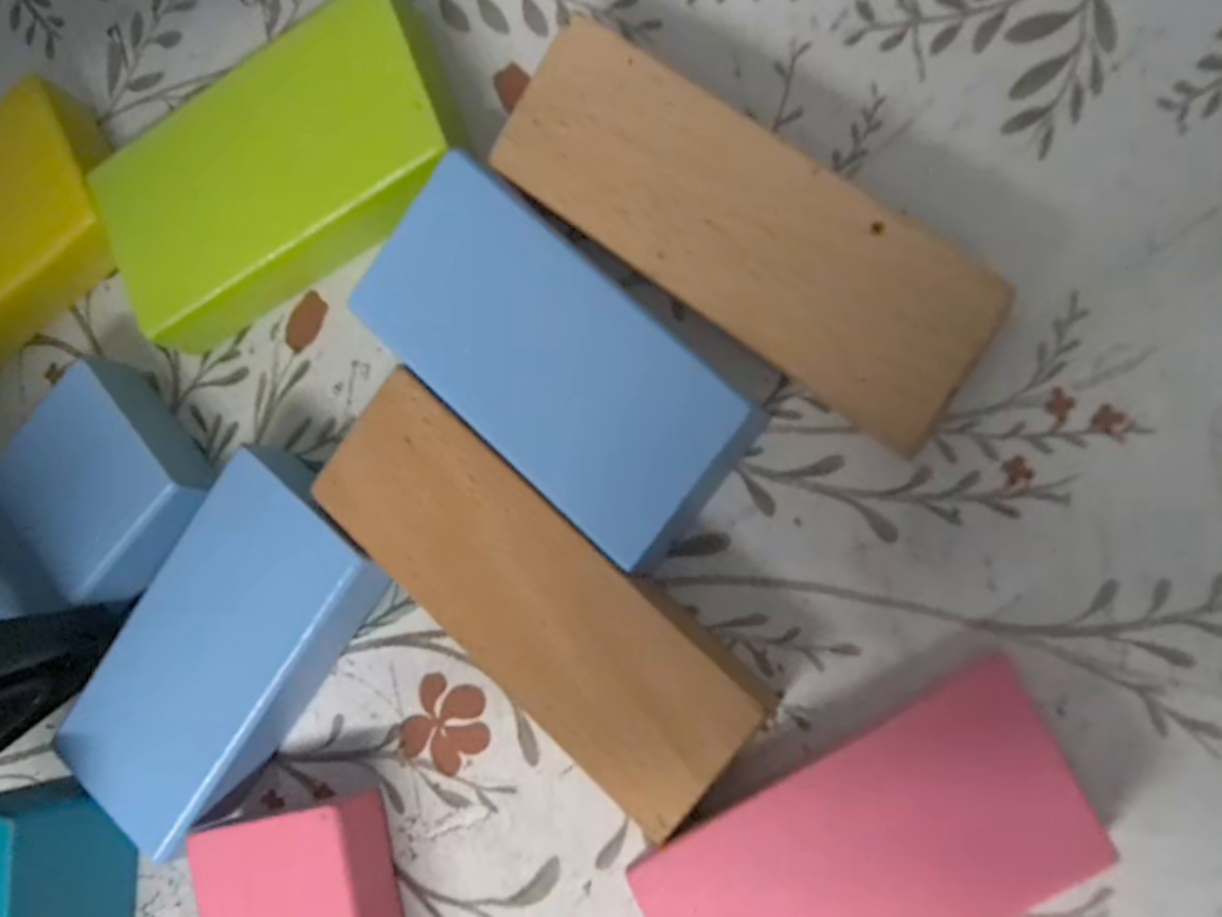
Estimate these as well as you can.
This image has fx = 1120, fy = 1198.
Q: If this photo were rotated 90 degrees counterclockwise, would the pink block near [889, 854] end up below or above the light blue block near [255, 604]?
a: below
b: above
A: b
Q: An instruction says 'move ___ from the pink block near [889, 854] to reach the green block near [265, 187]' in the camera's view. Which word would make it wrong, left or right?
a: left
b: right
A: b
Q: Which way, right or left, is the wrong direction to pan the camera to centre the light blue block near [255, 604]?
a: left
b: right
A: b
